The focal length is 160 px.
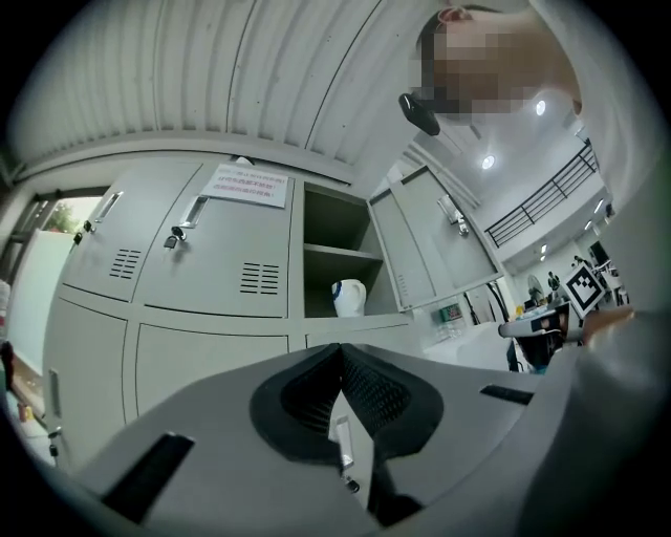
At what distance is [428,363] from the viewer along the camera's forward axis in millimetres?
61

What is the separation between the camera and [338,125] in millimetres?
1092

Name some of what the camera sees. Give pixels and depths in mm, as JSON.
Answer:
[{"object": "cup", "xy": [350, 297], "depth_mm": 365}]

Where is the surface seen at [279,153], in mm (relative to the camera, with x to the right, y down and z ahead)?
(-469, -933, 1083)

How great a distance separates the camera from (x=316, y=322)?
11.11 inches

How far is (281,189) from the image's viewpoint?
0.402 metres

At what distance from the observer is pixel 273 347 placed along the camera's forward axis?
0.231 meters

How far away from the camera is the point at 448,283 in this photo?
31.9 cm

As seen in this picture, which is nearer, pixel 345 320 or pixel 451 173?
pixel 345 320

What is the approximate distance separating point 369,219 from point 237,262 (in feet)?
1.666

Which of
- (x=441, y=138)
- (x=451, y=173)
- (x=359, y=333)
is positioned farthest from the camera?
(x=451, y=173)

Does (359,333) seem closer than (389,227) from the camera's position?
Yes

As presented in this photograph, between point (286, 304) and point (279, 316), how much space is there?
2.5 centimetres

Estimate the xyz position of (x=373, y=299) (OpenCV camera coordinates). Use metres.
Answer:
(0.131, 0.112, 0.552)

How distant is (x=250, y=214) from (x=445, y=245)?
1.579 feet

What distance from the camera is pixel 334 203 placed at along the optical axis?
1.821 ft

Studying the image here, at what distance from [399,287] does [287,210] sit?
360 mm

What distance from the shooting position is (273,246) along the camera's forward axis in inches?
12.41
